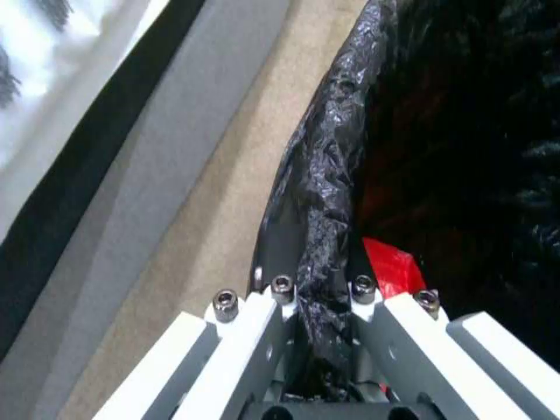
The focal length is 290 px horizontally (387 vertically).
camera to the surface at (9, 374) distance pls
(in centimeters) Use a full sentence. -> From where the picture was taken, the surface at (9, 374) is about 35 cm away.
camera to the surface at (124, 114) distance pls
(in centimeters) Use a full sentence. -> From where the picture was taken, the surface at (124, 114) is about 35 cm away.
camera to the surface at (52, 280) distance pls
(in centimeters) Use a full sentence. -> From where the picture was taken, the surface at (52, 280) is about 36 cm away.
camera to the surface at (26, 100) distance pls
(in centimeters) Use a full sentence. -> From where the picture was taken, the surface at (26, 100) is about 21 cm away.
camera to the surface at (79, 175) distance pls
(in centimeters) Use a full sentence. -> From where the picture was taken, the surface at (79, 175) is about 31 cm away.
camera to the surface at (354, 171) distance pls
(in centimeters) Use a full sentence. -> From where the picture was taken, the surface at (354, 171) is about 11 cm away.
